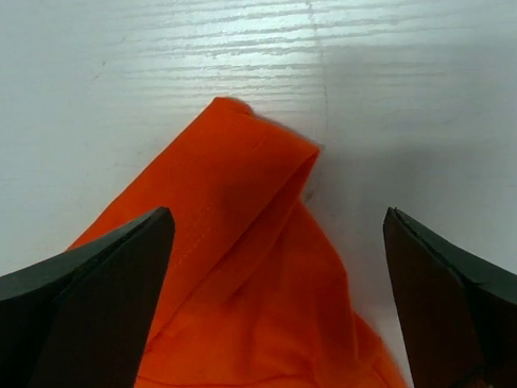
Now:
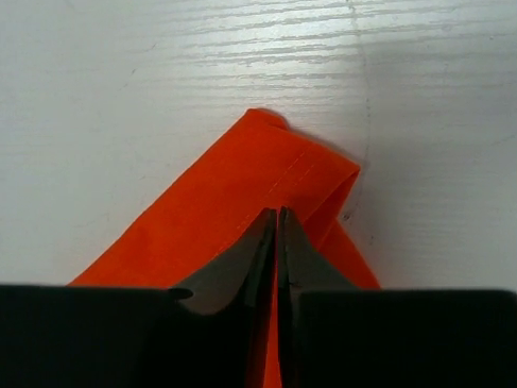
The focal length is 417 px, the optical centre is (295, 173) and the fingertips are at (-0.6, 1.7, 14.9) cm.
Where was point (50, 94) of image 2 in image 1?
[22, 86]
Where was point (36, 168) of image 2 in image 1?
[10, 159]
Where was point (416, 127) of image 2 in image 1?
[369, 112]
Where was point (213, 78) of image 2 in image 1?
[182, 69]
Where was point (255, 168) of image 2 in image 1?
[222, 152]
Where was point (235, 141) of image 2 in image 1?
[203, 128]
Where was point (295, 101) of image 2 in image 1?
[259, 90]
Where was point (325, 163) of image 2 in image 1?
[286, 146]
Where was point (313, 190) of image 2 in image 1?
[275, 172]
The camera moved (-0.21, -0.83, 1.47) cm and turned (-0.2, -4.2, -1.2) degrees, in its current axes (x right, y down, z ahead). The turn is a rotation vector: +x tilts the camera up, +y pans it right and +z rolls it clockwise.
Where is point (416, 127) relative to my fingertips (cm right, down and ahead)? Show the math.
Same point in image 1: (369, 112)
Lens distortion: small
With the camera's turn undone = (369, 112) rotated by (0.2, 4.2, 1.2) degrees = (402, 111)
Parallax in y = 111 - 127 = -16 px
Pixels from centre = 111 - 173 = -62 px
Depth = (focal length * move down - pixels from centre * move ahead) / parallax = (417 * (-0.83) - (-62) * 1.47) / (-16) = (-346.11 - (-91.14)) / (-16) = -254.97 / (-16) = 15.9 cm
Right of the camera = (x - centre x) * depth / focal length = (416 - 295) * 15.9 / 417 = 4.6 cm
Down from the camera = (y - centre y) * depth / focal length = (127 - 173) * 15.9 / 417 = -1.8 cm
From the fingertips = (right, down, depth) - fingertips = (4.6, -1.8, 15.9) - (-0.6, 1.7, 14.9) = (5.2, -3.5, 1.0) cm
Between the fingers? no
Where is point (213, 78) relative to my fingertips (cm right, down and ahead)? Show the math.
Same point in image 1: (182, 69)
Lens distortion: small
With the camera's turn undone = (182, 69) rotated by (0.2, 4.2, 1.2) degrees = (216, 67)
Parallax in y = 67 - 78 = -11 px
Pixels from centre = 67 - 173 = -106 px
Depth = (focal length * move down - pixels from centre * move ahead) / parallax = (417 * (-0.83) - (-106) * 1.47) / (-11) = (-346.11 - (-155.82)) / (-11) = -190.29 / (-11) = 17.3 cm
Right of the camera = (x - centre x) * depth / focal length = (213 - 295) * 17.3 / 417 = -3.4 cm
Down from the camera = (y - centre y) * depth / focal length = (78 - 173) * 17.3 / 417 = -3.9 cm
From the fingertips = (right, down, depth) - fingertips = (-3.4, -3.9, 17.3) - (-0.6, 1.7, 14.9) = (-2.8, -5.6, 2.4) cm
Between the fingers? no
